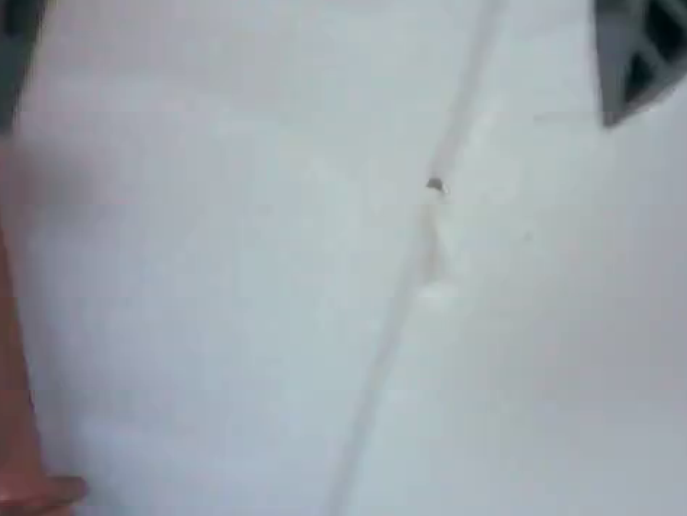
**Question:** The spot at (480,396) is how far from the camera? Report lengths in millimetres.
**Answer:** 219 mm

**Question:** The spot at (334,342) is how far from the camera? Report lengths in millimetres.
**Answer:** 220 mm

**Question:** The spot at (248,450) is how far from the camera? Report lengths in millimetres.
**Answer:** 210 mm

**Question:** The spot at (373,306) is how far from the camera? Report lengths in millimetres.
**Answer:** 224 mm

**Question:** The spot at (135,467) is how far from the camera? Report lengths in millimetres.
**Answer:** 206 mm

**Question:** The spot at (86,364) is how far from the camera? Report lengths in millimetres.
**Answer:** 212 mm

